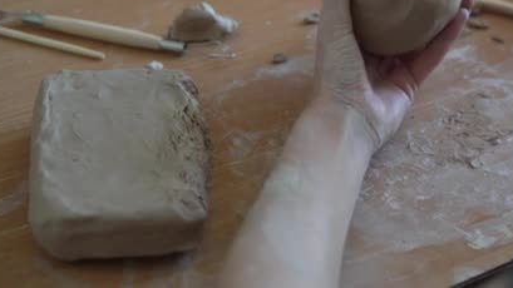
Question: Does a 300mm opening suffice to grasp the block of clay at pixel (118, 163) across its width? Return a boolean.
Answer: True

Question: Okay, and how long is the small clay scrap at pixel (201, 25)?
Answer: 61mm.

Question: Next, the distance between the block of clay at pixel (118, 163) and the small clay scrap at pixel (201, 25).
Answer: 206mm.

